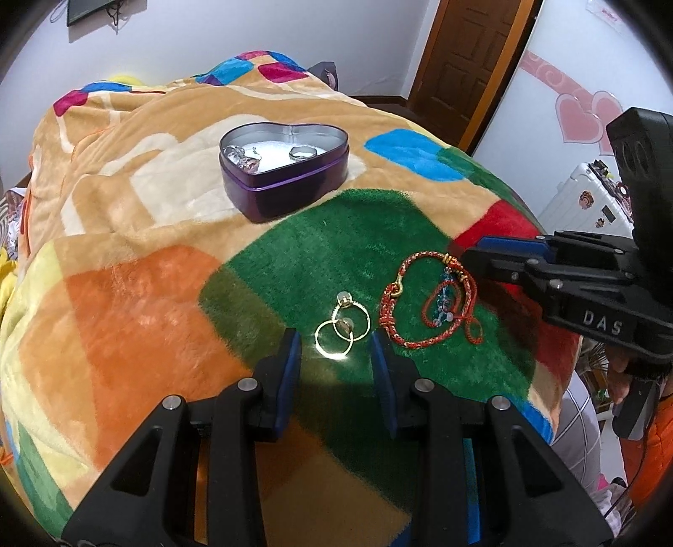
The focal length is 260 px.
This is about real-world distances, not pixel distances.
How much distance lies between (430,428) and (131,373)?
10.4 cm

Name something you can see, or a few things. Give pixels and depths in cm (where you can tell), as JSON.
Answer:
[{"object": "red braided bracelet", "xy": [425, 303]}, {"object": "heart-shaped tin", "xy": [284, 177], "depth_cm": 14.3}, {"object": "ring", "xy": [302, 152]}]

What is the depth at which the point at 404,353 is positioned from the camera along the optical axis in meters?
0.116

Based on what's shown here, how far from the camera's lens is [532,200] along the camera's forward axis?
844 millimetres

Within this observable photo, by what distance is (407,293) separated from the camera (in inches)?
5.39

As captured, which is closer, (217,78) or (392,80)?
(217,78)

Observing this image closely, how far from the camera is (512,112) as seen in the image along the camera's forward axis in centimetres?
74.2

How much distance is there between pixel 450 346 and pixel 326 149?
16.4 centimetres

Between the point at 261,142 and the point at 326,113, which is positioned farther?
the point at 326,113

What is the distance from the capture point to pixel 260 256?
0.469ft

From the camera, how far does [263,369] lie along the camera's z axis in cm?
8.5

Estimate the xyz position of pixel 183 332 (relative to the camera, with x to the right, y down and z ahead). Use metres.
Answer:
(-0.063, 0.025, 0.091)

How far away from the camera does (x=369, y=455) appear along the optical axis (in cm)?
8.4

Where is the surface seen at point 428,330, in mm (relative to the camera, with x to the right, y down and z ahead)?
(47, 30, 124)

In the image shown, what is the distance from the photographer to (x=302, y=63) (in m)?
1.191

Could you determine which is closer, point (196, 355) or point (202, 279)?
point (196, 355)

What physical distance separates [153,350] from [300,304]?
0.244 ft

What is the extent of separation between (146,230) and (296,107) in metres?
0.229
